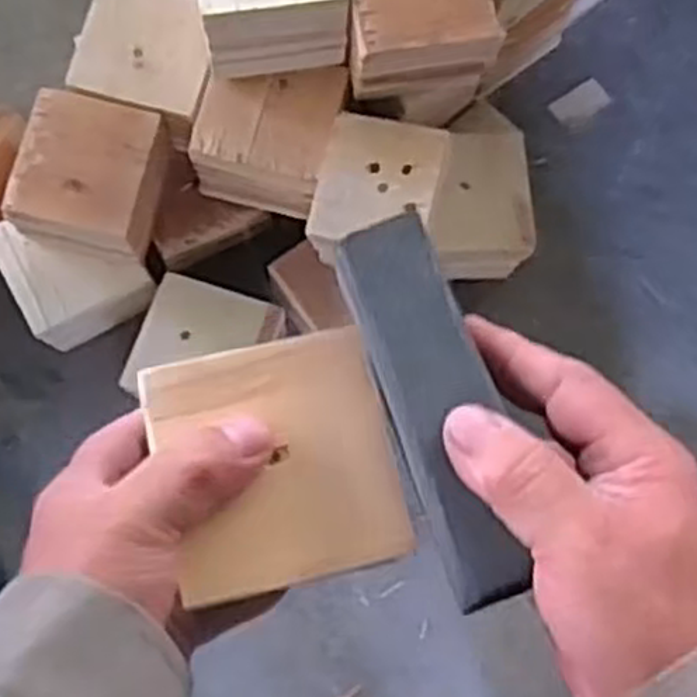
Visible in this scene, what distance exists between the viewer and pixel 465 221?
738 millimetres

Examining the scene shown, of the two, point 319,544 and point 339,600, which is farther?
point 339,600

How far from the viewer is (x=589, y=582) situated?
1.082 ft

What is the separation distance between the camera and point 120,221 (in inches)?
26.29

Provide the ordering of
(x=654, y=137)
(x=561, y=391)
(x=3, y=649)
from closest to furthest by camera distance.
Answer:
(x=3, y=649), (x=561, y=391), (x=654, y=137)

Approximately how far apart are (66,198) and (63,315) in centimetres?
10.7

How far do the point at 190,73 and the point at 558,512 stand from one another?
0.469 meters

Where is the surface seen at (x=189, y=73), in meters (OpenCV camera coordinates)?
(-0.110, -0.190, 0.691)

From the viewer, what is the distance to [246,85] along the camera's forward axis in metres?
0.681

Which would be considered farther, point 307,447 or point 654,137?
point 654,137

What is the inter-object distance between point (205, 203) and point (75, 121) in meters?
0.115

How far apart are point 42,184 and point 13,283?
0.096 m

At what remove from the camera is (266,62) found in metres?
0.675

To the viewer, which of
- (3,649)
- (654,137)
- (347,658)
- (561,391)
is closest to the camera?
(3,649)

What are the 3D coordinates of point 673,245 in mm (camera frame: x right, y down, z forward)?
(265, -85, 829)

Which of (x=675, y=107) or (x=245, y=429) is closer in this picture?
(x=245, y=429)

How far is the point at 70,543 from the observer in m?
0.360

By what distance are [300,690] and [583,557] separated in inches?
18.57

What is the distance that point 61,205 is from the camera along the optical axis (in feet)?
2.194

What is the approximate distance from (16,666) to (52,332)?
0.451 m

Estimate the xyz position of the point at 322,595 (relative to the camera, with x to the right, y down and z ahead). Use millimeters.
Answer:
(-20, 184, 763)

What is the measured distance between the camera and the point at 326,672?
0.753 meters

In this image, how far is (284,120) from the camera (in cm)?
67.5
